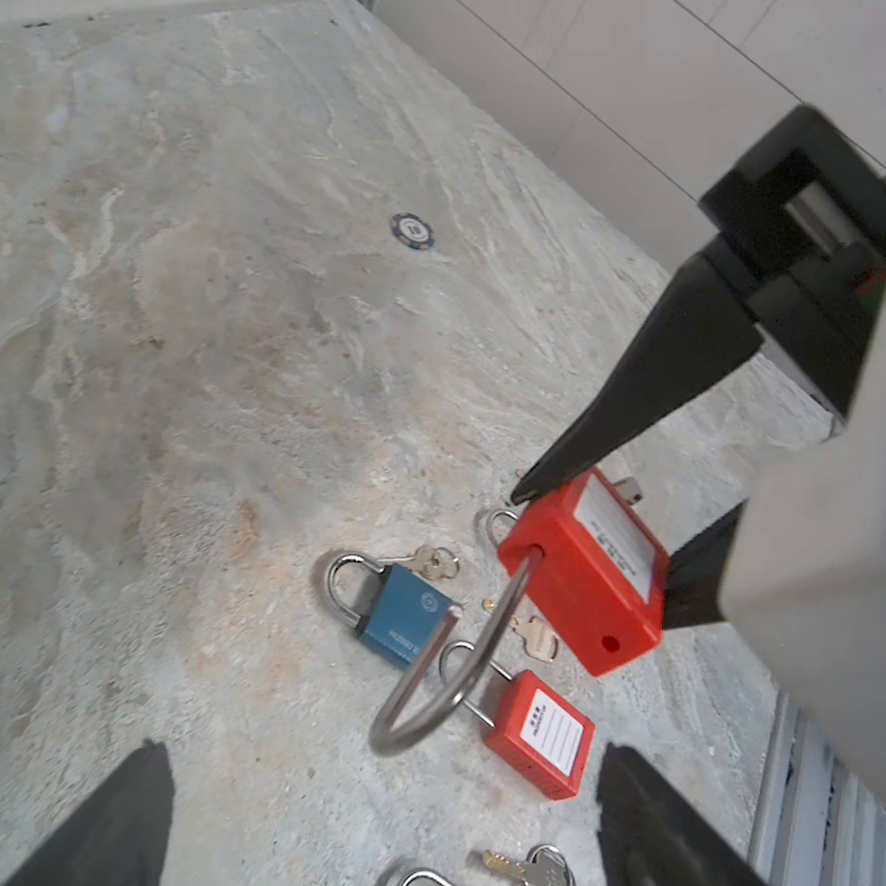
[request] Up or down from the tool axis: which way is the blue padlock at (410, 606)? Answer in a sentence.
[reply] To aim directly at the blue padlock at (410, 606), the end effector must shift, in its own frame, down.
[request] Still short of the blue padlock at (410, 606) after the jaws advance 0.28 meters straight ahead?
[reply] No.
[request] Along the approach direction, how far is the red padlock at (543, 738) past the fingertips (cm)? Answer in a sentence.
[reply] Moving straight along its axis, the tool tip reaches the level of the red padlock at (543, 738) after 14.5 centimeters.
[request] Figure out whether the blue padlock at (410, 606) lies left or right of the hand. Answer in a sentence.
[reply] Relative to the gripper, the blue padlock at (410, 606) is on the right.
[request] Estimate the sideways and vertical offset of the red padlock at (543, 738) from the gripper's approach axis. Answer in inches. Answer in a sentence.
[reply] In the gripper frame, pointing the fingers straight at the red padlock at (543, 738) calls for a shift of 3.3 inches right and 7.1 inches down.
